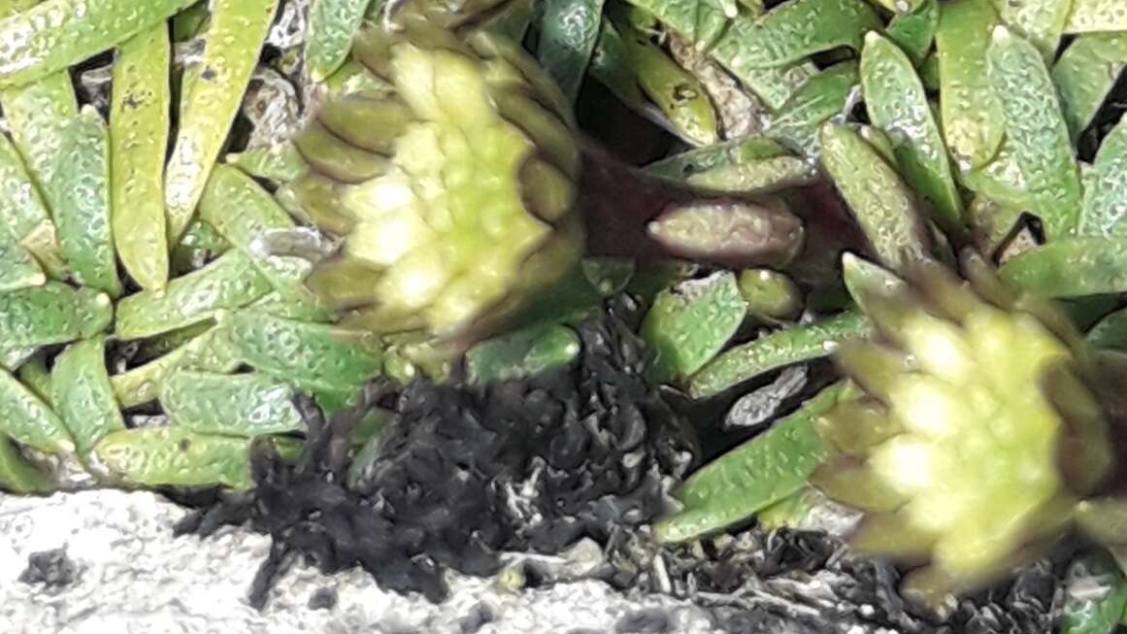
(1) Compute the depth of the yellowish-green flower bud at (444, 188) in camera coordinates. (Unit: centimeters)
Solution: 9.8 centimetres
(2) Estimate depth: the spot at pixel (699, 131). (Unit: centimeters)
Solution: 11.7 centimetres
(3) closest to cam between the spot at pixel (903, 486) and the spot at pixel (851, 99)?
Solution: the spot at pixel (903, 486)
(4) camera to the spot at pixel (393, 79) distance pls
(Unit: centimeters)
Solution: 10.0 centimetres
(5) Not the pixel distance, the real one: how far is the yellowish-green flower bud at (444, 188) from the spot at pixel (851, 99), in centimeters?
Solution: 2.3 centimetres
